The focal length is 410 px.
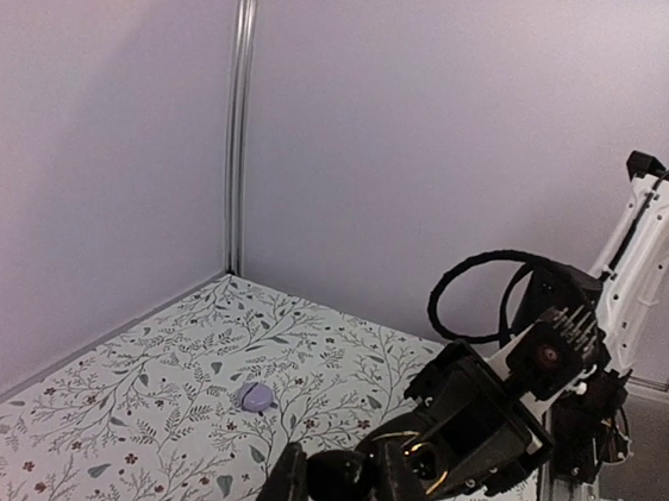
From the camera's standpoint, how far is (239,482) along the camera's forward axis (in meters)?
0.415

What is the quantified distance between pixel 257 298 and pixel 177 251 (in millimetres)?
193

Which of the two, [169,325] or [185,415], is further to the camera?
[169,325]

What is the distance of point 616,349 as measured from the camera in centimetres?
41.3

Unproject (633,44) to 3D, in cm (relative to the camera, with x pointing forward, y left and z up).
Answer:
(48.0, -48.7, 33.9)

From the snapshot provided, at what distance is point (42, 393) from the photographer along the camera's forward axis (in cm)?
47.7

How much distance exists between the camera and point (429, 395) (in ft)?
0.849

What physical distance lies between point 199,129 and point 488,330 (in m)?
0.698

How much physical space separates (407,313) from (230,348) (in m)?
0.361

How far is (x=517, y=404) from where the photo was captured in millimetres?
222

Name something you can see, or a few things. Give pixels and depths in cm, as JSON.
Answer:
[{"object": "open case", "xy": [427, 462], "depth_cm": 18.1}, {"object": "small lavender puck", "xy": [254, 396], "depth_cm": 53.4}]

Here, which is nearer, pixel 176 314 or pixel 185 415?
pixel 185 415

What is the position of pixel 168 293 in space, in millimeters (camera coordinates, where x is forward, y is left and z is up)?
(787, 342, -88)

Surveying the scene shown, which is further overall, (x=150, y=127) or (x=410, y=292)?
(x=410, y=292)

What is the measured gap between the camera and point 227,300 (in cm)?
80.5

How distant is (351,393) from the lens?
588 mm

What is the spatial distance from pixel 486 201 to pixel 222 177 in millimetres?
556

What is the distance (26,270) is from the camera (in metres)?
0.488
